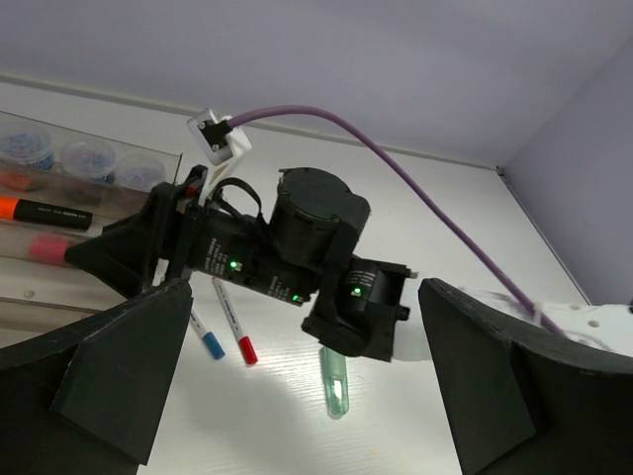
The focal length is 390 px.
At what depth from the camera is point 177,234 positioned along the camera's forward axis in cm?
30.1

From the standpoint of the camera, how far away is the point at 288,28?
0.628 m

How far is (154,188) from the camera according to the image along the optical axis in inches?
11.07

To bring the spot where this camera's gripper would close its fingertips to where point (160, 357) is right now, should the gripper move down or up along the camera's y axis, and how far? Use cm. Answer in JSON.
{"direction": "down", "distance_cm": 2.1}

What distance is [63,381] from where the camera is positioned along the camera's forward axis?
0.078 m

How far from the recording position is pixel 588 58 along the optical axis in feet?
2.675

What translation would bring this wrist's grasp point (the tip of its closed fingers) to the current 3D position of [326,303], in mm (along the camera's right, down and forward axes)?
(12, 31, 156)

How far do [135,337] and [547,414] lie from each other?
0.327 ft

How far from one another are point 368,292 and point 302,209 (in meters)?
0.086

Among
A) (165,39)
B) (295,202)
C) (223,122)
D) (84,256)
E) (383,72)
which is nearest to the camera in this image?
(295,202)

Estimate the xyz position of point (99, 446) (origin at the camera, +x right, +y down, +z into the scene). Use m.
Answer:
(-0.052, 0.048, 0.090)

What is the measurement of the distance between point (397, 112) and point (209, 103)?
1.257 ft

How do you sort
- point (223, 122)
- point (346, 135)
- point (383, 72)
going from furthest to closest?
point (346, 135) → point (383, 72) → point (223, 122)

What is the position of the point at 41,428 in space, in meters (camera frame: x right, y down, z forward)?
(-0.052, 0.035, 0.072)

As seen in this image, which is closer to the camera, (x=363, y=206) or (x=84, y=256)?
(x=363, y=206)

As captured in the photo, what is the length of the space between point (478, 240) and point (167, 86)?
2.115ft

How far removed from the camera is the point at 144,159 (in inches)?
19.11

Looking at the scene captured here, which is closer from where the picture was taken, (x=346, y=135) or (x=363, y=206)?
(x=363, y=206)

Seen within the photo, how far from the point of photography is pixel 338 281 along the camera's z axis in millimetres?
303

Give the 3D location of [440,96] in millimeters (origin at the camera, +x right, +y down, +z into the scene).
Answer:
(254, -307, 807)

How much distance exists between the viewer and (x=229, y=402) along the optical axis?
1.315ft

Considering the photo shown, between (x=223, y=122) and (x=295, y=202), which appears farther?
(x=223, y=122)

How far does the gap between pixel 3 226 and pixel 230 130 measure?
1.025 feet

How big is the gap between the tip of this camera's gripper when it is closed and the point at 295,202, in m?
0.129

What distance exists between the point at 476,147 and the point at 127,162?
80.4 cm

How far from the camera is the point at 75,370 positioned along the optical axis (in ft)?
0.268

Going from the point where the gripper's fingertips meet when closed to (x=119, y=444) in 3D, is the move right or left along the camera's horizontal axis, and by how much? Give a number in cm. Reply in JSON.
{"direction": "left", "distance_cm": 4.6}
